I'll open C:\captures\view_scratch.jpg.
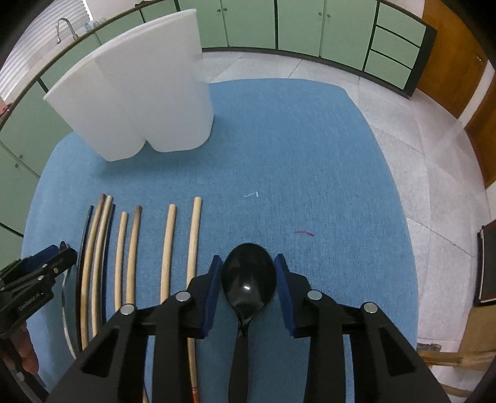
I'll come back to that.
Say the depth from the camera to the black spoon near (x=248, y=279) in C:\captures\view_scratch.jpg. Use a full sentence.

The camera's distance to the black spoon near (x=248, y=279) in C:\captures\view_scratch.jpg comes out to 10.1 centimeters.

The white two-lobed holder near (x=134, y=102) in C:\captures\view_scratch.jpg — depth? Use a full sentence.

The photo places the white two-lobed holder near (x=134, y=102) in C:\captures\view_scratch.jpg at a depth of 10.7 centimeters.

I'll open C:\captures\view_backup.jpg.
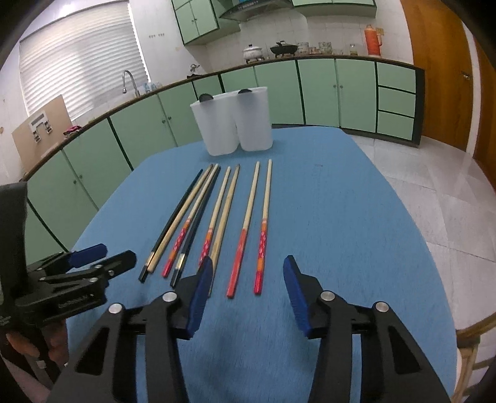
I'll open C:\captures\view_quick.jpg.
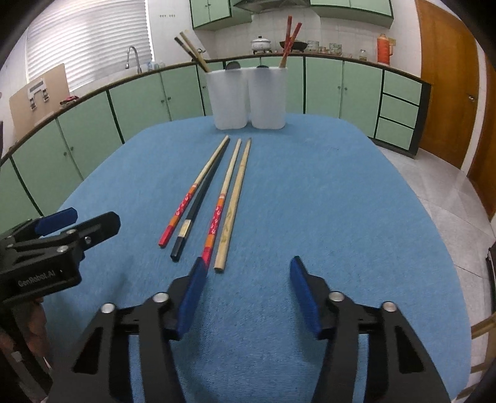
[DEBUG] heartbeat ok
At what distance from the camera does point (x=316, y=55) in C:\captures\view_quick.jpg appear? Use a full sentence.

Measured from the camera, point (x=316, y=55) in C:\captures\view_quick.jpg is 121.5 centimeters away.

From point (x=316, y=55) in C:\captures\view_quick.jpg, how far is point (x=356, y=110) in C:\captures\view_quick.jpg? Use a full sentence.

A straight line from point (x=316, y=55) in C:\captures\view_quick.jpg to point (x=356, y=110) in C:\captures\view_quick.jpg would be 63.2 centimeters long.

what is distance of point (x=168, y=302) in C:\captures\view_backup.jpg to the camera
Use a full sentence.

By my estimate, point (x=168, y=302) in C:\captures\view_backup.jpg is 7.0 centimeters from the camera.

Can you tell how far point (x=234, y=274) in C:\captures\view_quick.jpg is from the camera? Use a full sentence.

Point (x=234, y=274) in C:\captures\view_quick.jpg lies at roughly 13.6 centimeters from the camera.

